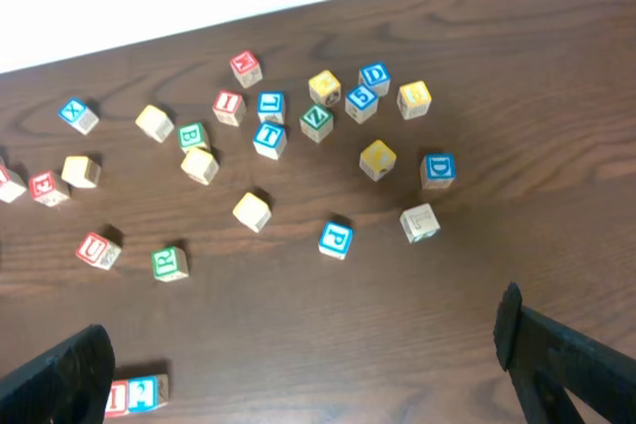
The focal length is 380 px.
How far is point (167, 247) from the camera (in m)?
0.464
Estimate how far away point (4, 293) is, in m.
0.464
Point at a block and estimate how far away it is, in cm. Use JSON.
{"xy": [77, 113], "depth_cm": 50.4}
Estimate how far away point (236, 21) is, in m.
0.572
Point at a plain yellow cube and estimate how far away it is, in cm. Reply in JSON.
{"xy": [377, 157], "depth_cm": 44.5}
